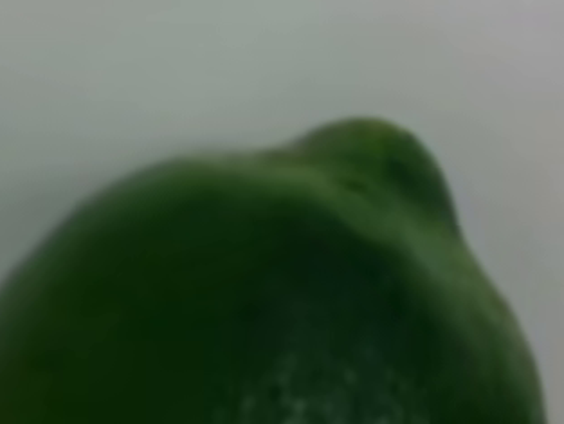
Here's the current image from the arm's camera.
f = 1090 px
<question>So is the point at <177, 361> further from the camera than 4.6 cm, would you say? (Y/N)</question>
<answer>Y</answer>
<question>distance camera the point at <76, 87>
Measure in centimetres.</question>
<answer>It's roughly 17.4 cm from the lens.</answer>
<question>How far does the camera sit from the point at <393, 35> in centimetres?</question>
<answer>I'd estimate 16.9 cm.</answer>
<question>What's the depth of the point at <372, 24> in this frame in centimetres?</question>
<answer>That's 16.9 cm.</answer>
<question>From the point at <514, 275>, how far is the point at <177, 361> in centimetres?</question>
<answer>Around 8.0 cm, point to point.</answer>
